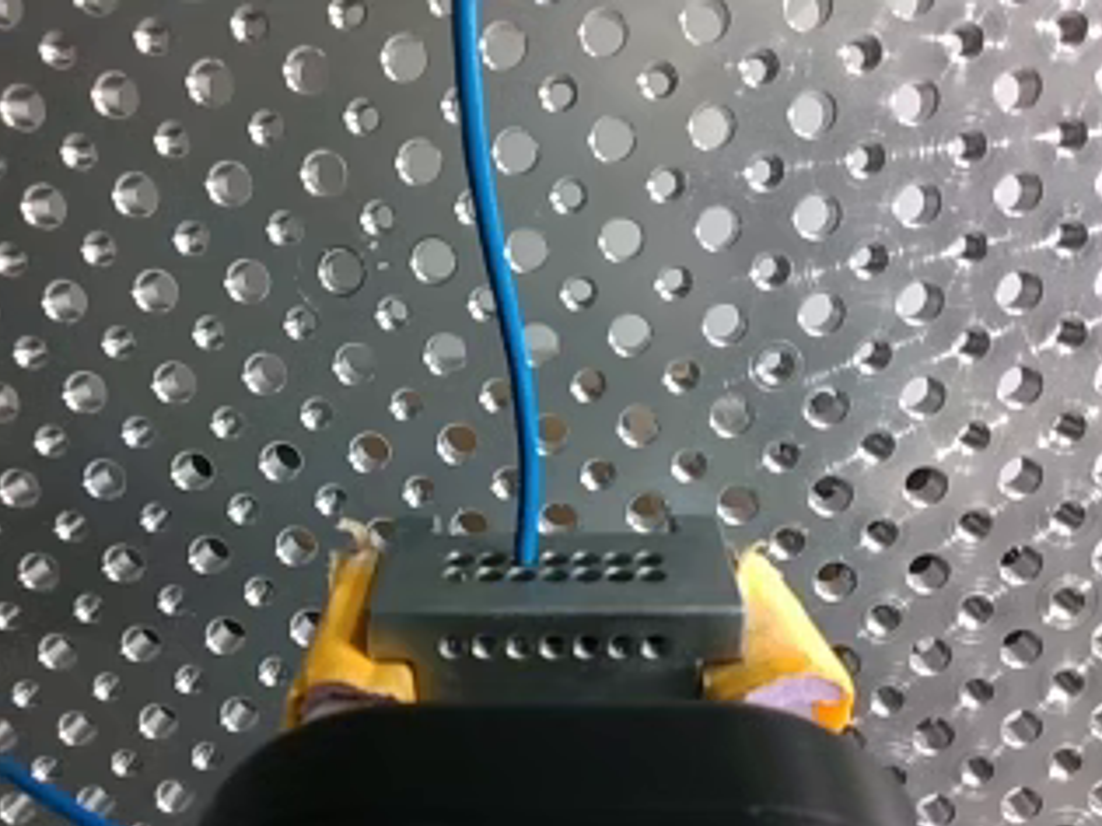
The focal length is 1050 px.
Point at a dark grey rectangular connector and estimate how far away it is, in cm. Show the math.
Location: (589, 628)
Endpoints: (372, 614), (739, 609)
Apparent span = sqrt((739 - 372)^2 + (614 - 609)^2) = 367 px
Actual span: about 3.9 cm
Depth = focal length * actual span / apparent span = 1050 * 3.9 / 367 = 11.2 cm
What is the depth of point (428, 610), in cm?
11.2
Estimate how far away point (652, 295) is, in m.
0.222
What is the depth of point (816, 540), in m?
0.234
